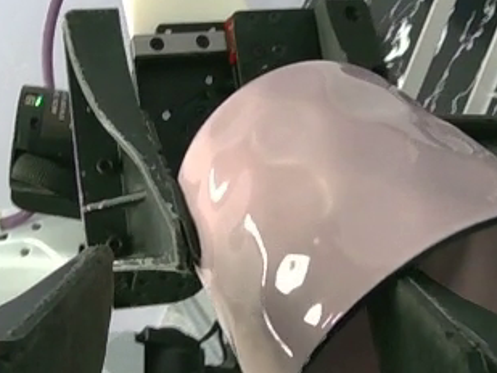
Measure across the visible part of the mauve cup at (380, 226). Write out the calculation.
True size ≈ 7.8 cm
Edges: (231, 342), (483, 148)
Apparent size = √((483 - 231)² + (342 - 148)²) = 318 px
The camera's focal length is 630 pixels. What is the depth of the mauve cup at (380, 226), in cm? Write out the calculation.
Distance from the camera = focal length · true size / apparent size = 630 · 7.8 / 318 = 15.5 cm
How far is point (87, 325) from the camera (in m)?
0.123
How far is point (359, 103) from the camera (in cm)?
15.9
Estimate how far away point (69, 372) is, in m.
0.111
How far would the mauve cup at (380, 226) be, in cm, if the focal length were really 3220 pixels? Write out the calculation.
Distance from the camera = focal length · true size / apparent size = 3220 · 7.8 / 318 = 79.0 cm
